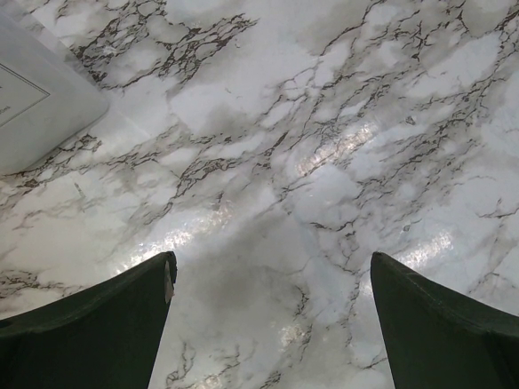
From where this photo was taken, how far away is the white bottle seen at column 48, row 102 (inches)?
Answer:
6.6 inches, roughly.
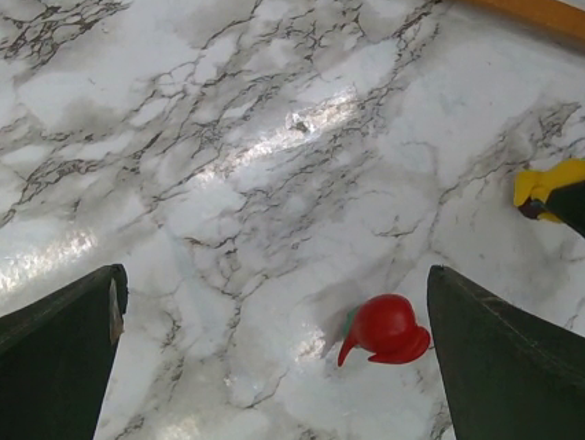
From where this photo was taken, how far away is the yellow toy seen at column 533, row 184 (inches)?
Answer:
12.6 inches, roughly.
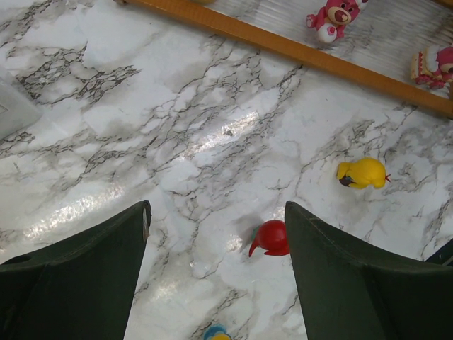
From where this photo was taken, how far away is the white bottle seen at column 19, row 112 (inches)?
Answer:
9.1 inches, roughly.
